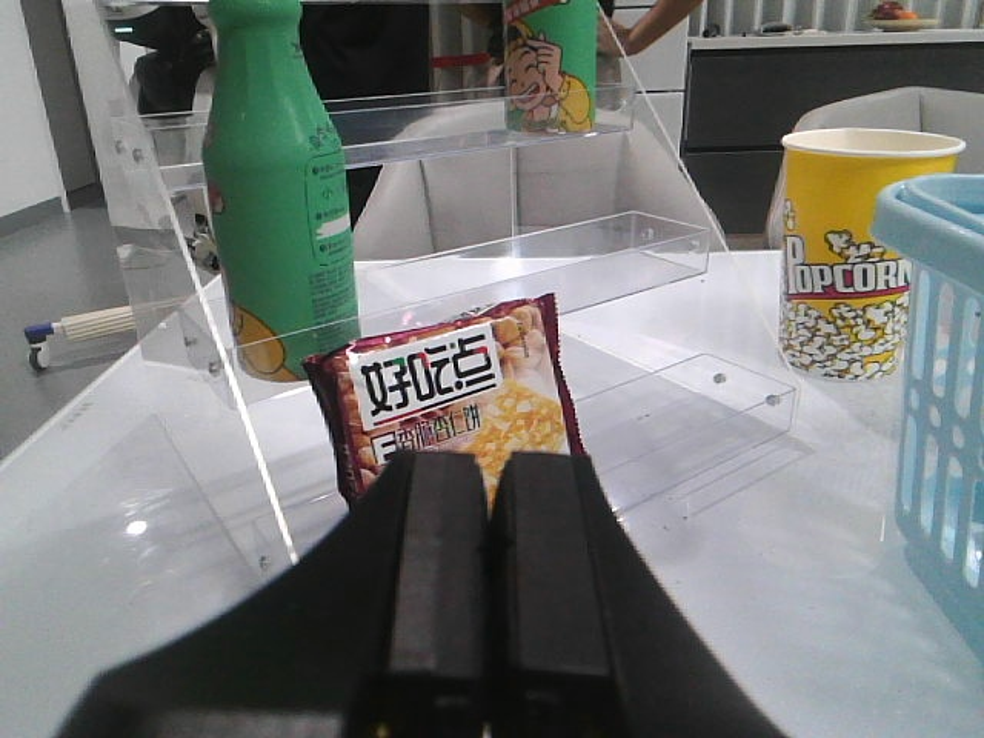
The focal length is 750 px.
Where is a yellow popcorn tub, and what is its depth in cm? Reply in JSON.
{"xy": [846, 283], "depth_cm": 55.5}
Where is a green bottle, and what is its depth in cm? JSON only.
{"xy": [274, 160], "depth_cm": 34.1}
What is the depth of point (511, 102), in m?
0.524
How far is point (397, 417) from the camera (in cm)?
35.6
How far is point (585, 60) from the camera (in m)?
0.516
